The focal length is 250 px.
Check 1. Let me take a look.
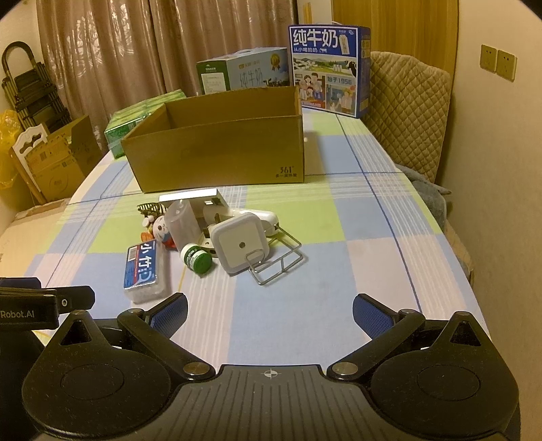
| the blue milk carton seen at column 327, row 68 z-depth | 593 mm |
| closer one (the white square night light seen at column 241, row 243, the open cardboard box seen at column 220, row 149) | The white square night light |
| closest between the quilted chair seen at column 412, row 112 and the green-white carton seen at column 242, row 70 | The green-white carton |
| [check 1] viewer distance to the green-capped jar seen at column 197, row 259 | 308 mm |
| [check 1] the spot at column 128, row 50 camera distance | 1138 mm |
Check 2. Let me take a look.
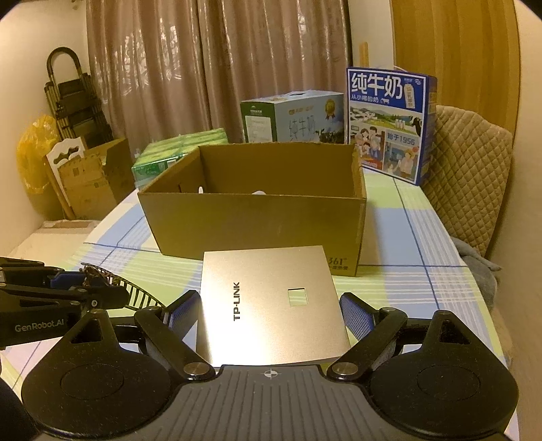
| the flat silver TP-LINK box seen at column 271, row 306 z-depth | 135 mm |
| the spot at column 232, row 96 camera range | 1377 mm |
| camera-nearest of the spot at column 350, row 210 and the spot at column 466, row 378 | The spot at column 466, row 378 |
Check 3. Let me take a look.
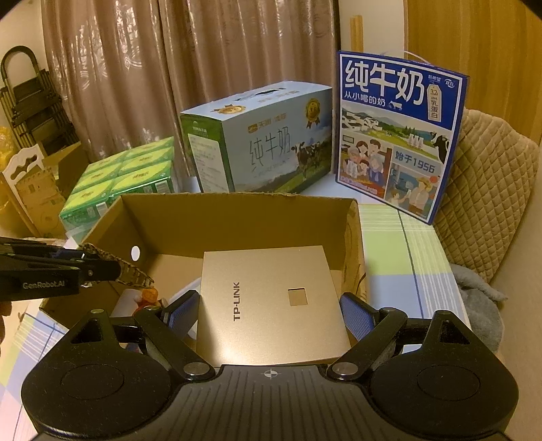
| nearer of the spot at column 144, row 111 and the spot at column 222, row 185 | The spot at column 222, row 185 |
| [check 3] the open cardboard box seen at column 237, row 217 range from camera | 320 mm |
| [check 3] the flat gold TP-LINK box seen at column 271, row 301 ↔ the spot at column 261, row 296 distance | 6 mm |
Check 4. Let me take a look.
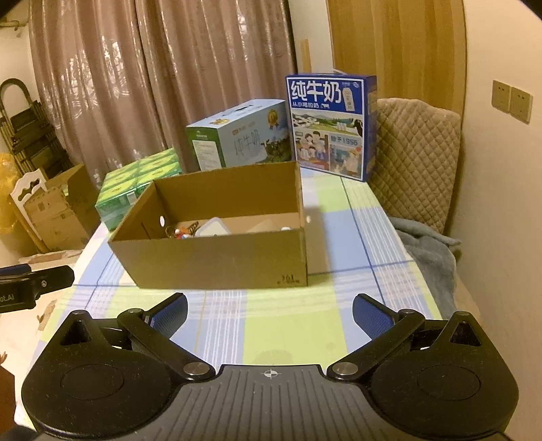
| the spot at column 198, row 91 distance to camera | 1342 mm |
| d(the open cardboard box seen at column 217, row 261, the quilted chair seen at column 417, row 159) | 695 mm |
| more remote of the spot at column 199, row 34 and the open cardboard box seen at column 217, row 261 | The spot at column 199, row 34 |
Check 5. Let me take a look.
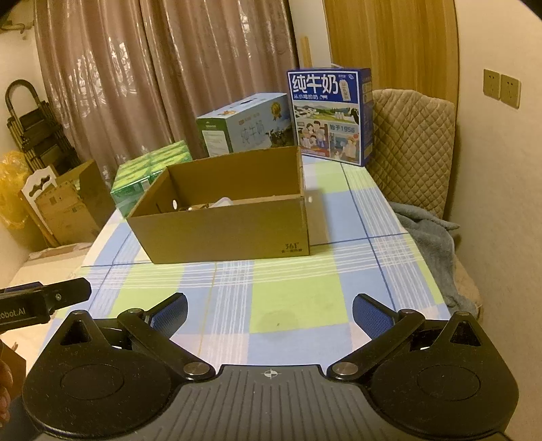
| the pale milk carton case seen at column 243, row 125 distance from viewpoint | 616 mm |
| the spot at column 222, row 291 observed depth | 430 mm |
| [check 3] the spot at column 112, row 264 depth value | 193 mm |
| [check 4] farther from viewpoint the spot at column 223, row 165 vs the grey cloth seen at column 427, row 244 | The grey cloth seen at column 427, row 244 |
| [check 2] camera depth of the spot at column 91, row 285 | 149 mm |
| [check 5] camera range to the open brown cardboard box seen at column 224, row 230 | 428 mm |
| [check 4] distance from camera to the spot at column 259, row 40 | 1134 mm |
